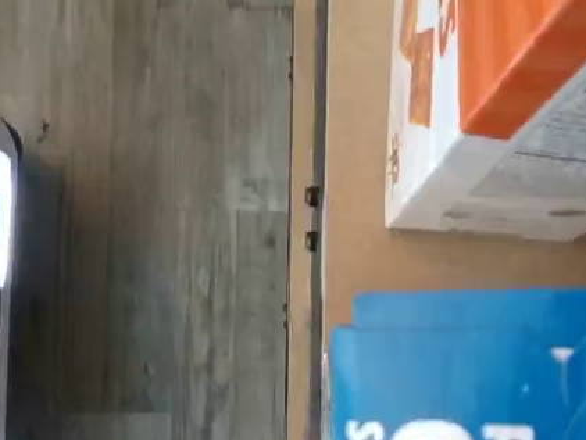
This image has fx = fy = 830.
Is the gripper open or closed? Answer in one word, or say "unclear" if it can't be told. Unclear
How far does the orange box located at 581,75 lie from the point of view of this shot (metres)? Roughly 0.150m.
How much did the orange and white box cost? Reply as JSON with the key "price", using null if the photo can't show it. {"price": null}
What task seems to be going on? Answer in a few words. Unclear, perhaps handling packaged goods
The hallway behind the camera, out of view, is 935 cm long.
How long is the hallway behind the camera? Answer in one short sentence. The hallway is 935 cm long.
